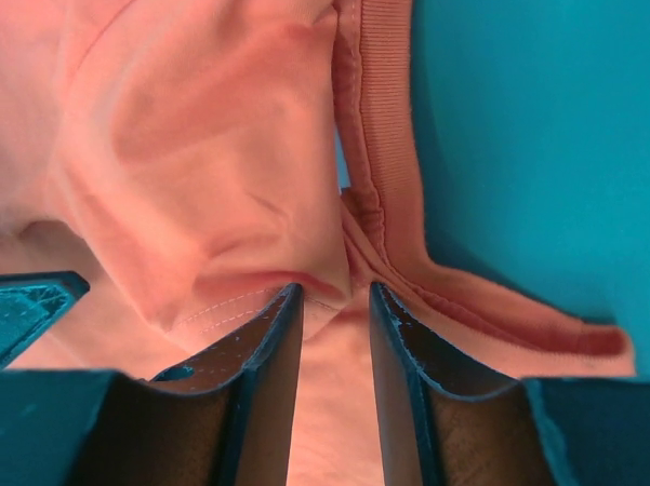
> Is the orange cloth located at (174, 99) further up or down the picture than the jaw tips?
In the picture, the orange cloth located at (174, 99) appears further up.
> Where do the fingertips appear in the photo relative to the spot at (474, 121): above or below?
The fingertips appear below the spot at (474, 121) in the photo.
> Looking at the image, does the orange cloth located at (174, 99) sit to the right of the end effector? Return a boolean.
False
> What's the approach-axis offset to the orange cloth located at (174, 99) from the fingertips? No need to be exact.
Around 3 cm to go.
